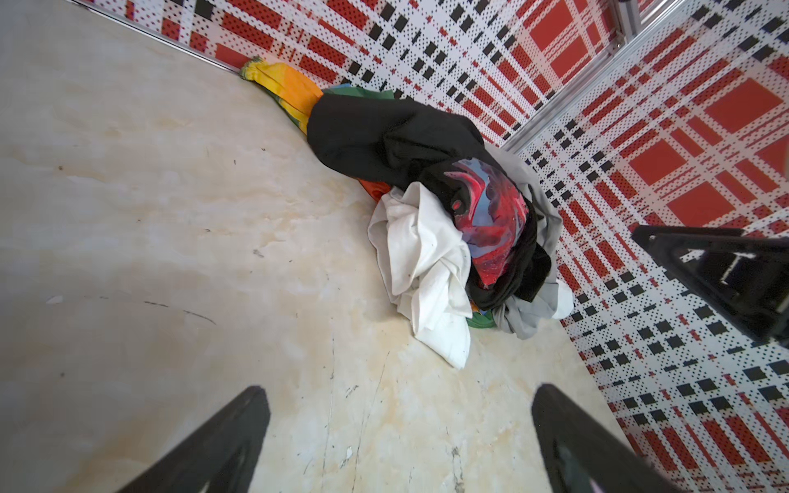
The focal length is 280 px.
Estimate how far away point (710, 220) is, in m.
0.54
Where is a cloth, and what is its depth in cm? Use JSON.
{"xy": [420, 245], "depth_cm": 31.2}
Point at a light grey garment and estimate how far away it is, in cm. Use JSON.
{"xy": [516, 317], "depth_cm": 41.1}
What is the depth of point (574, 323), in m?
0.69
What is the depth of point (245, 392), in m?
0.09
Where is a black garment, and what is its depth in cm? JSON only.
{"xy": [395, 142], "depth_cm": 36.6}
